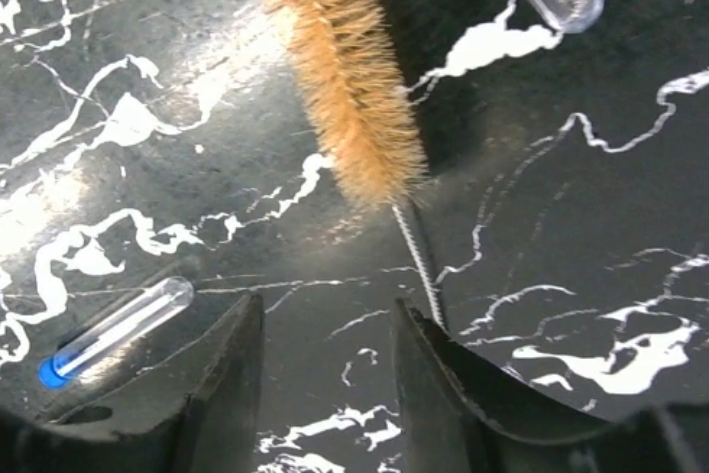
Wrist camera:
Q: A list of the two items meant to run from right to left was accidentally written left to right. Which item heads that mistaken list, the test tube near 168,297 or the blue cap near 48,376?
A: the blue cap
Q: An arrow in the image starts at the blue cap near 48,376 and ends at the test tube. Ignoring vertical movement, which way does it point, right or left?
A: right
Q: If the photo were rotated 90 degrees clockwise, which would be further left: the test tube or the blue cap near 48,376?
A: the blue cap
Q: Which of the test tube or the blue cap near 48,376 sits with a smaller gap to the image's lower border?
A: the blue cap
